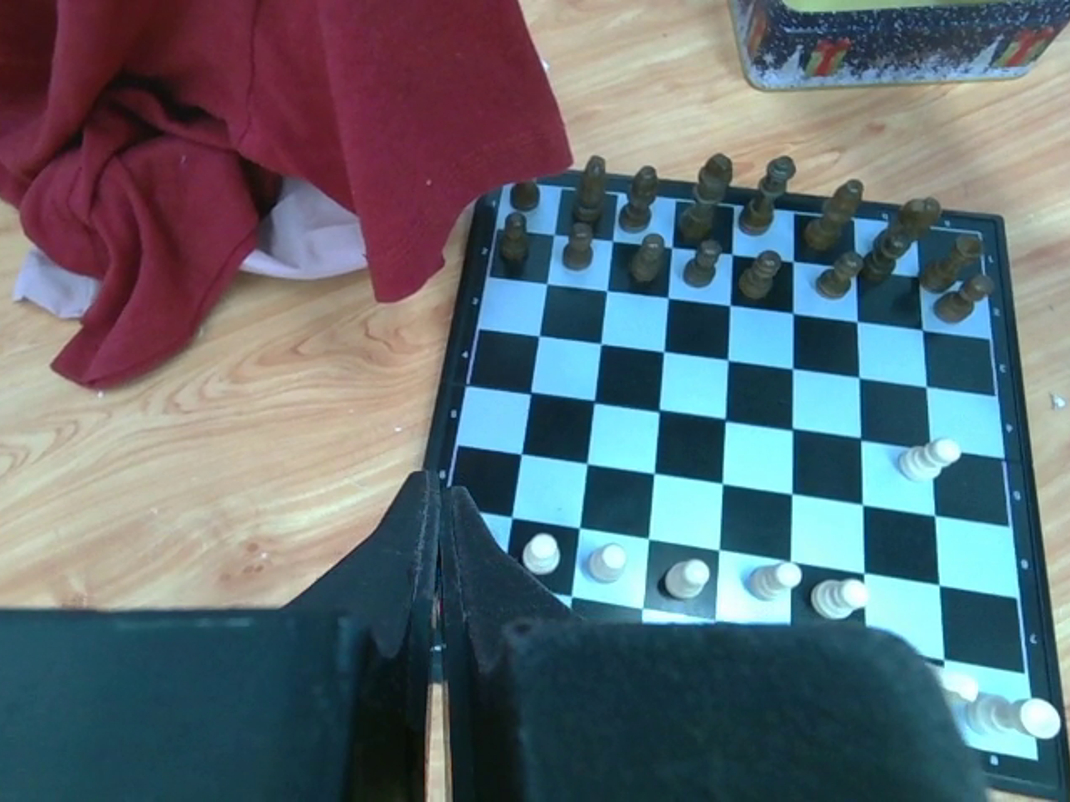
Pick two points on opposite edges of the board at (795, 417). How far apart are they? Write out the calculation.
Physical size ≈ 28.0 cm
Opposite edges: (447, 351), (1030, 463)
Apparent size = √((1030 - 447)² + (463 - 351)²) = 594 px
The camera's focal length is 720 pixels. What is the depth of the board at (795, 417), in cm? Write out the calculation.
Depth = focal length · physical size / apparent size = 720 · 28.0 / 594 = 33.9 cm
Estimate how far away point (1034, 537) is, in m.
0.319
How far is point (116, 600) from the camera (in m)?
0.352
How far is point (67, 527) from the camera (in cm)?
36.8
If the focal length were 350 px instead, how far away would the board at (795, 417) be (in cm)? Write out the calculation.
Depth = focal length · physical size / apparent size = 350 · 28.0 / 594 = 16.5 cm
